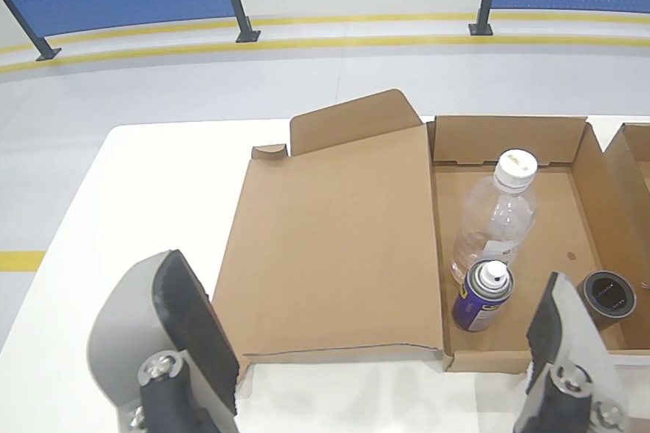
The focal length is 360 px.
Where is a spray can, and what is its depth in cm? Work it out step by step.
Position in the image: (482, 294)
Opposite edges: (461, 287), (503, 304)
Size in pixels = sqrt((503 - 461)^2 + (304 - 287)^2) = 45 px
True size ≈ 4.0 cm
Depth = focal length * true size / size in pixels = 360 * 4.0 / 45 = 32.0 cm
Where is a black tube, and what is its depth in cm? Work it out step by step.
Position in the image: (609, 294)
Opposite edges: (596, 271), (620, 319)
Size in pixels = sqrt((620 - 596)^2 + (319 - 271)^2) = 54 px
True size ≈ 5.0 cm
Depth = focal length * true size / size in pixels = 360 * 5.0 / 54 = 33.3 cm
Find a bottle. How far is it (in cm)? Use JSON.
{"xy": [495, 219], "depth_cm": 30.7}
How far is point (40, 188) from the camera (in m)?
1.63
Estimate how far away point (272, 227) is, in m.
0.46
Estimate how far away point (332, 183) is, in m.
0.47
